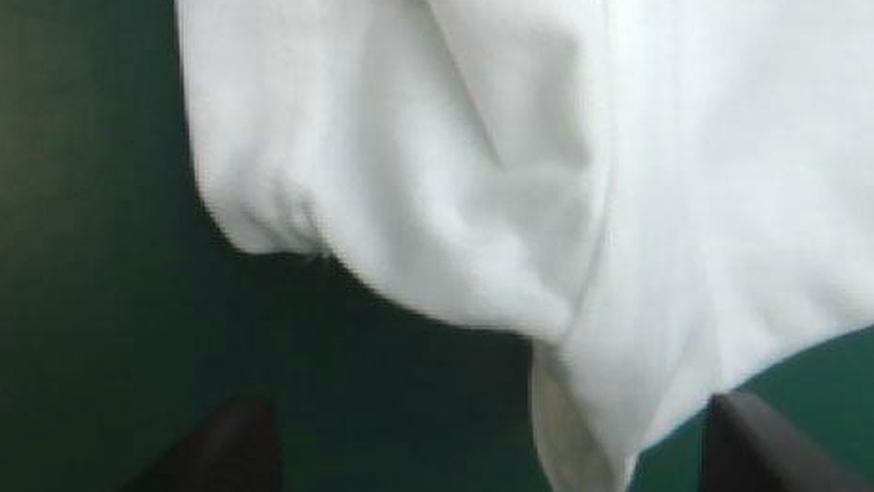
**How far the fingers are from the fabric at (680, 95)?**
69 mm.

